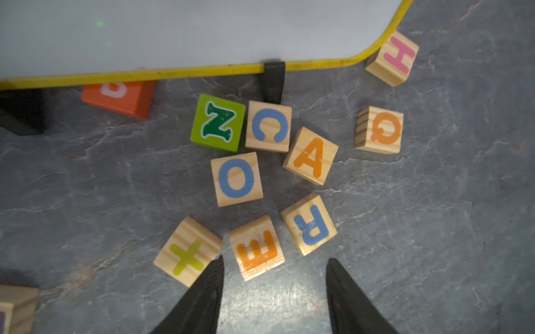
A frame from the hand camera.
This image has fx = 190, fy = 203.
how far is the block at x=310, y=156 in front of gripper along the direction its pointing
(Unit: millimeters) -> 58 mm
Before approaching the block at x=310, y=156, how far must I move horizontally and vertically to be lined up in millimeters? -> right 30 mm; up 33 mm
